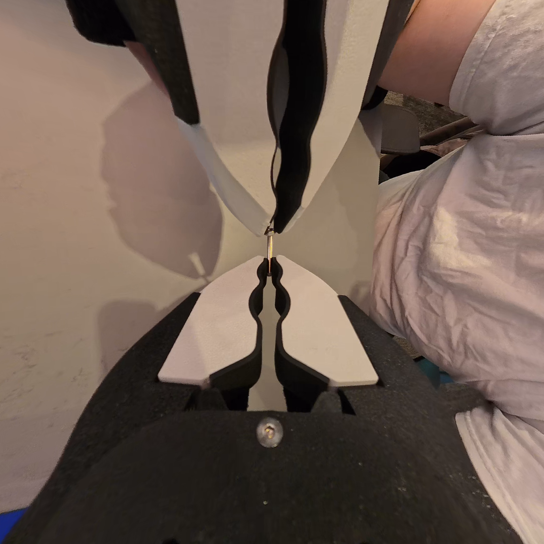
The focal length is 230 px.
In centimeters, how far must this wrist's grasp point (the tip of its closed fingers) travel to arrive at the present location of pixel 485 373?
30.9

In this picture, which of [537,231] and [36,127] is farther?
[537,231]

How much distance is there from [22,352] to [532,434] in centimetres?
47.1

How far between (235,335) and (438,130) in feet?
2.581

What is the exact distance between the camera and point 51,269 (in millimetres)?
196

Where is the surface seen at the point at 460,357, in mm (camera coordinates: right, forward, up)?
(246, 298, -111)

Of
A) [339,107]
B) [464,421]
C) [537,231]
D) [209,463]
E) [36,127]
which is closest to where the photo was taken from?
[209,463]

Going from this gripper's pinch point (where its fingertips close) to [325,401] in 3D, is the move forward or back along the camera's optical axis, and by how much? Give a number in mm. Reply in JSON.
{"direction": "back", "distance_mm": 86}

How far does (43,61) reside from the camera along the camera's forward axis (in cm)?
19.1

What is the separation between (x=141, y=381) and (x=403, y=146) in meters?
0.606

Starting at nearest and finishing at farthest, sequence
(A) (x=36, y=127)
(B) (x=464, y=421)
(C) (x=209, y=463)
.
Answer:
(C) (x=209, y=463) → (A) (x=36, y=127) → (B) (x=464, y=421)

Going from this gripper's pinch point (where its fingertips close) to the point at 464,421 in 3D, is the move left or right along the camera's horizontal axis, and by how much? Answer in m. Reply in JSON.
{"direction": "right", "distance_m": 0.223}

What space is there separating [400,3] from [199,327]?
11.9 centimetres

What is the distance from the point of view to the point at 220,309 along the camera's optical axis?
8.7cm

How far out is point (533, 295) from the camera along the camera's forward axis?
238mm

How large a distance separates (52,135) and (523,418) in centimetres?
52.6

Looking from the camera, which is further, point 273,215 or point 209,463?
point 273,215

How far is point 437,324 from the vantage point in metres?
0.320

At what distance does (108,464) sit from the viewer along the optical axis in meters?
0.044

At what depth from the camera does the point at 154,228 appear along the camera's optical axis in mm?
224

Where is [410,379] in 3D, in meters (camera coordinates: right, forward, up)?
(0.039, 0.065, -0.030)

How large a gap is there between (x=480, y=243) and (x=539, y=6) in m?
0.202

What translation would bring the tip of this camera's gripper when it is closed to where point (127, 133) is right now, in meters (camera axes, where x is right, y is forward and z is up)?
(-0.135, 0.070, 0.122)

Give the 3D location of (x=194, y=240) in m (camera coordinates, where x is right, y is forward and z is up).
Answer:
(-0.081, 0.237, 0.033)

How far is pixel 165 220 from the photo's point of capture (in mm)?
227

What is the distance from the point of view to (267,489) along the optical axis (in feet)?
0.136

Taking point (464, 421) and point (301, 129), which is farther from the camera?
point (464, 421)
